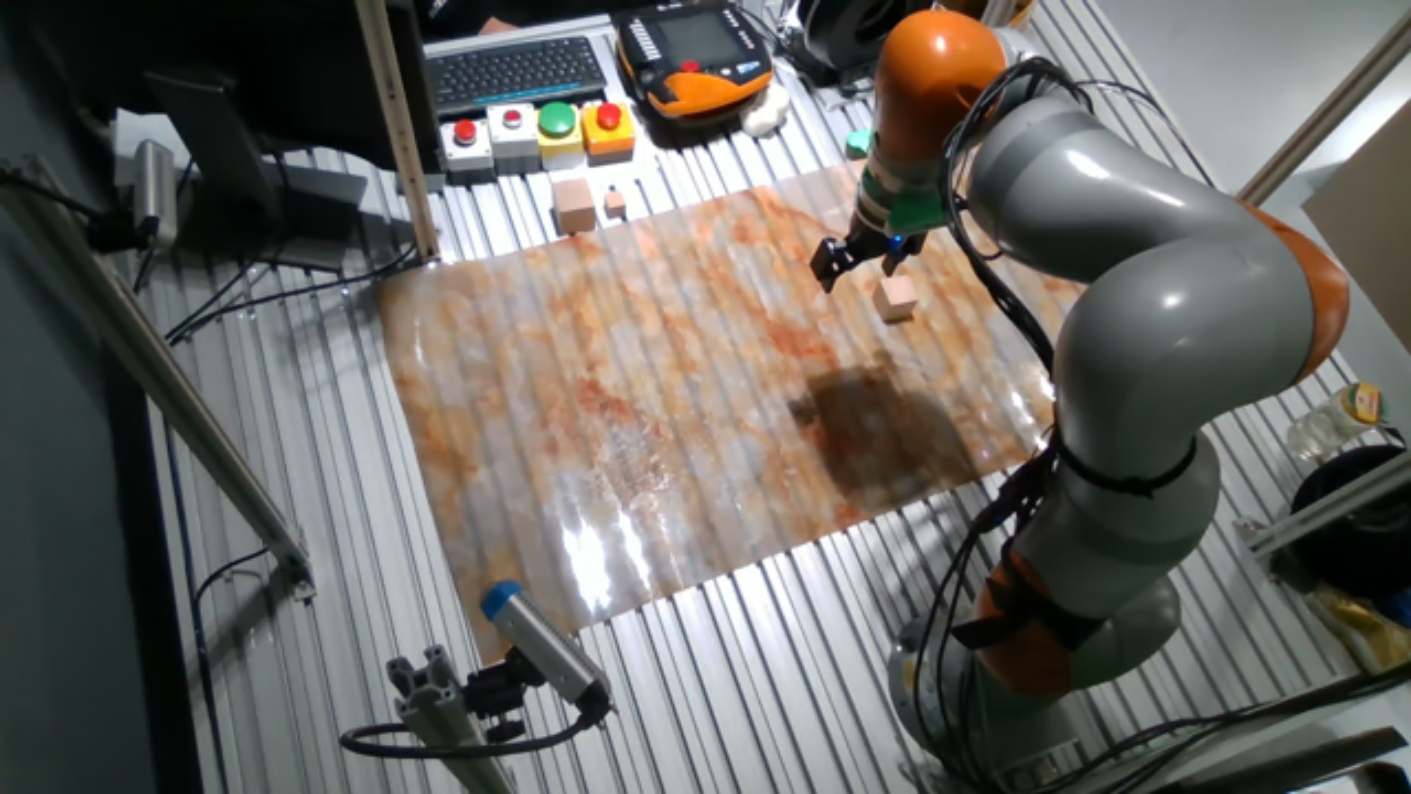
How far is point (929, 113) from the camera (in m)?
0.98
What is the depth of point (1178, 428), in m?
0.74
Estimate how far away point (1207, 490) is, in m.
0.82
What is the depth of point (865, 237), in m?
1.22
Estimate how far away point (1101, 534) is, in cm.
86.3
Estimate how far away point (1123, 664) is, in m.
0.96
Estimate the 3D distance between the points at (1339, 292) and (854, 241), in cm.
59.3
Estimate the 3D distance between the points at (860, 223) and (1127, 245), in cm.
42.7
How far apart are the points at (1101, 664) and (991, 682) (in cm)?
10.5
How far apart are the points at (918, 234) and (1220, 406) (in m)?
0.59
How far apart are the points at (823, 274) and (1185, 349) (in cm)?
61.8
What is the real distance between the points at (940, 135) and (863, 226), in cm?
21.5
